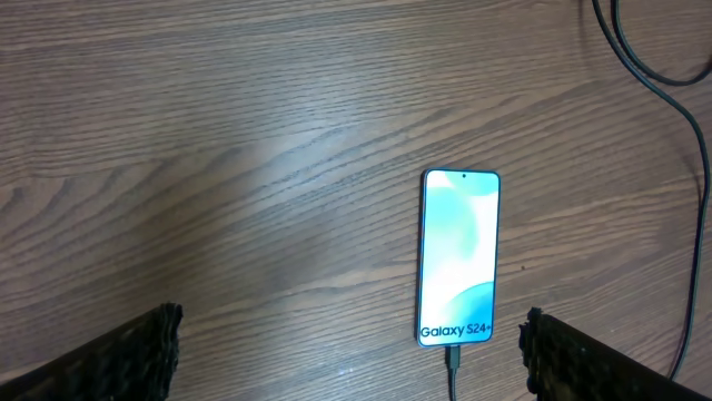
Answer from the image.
Question: I'd like the real length of the phone, please. Tell me briefly.
Answer: At its longest, the phone measures roughly 156 mm.

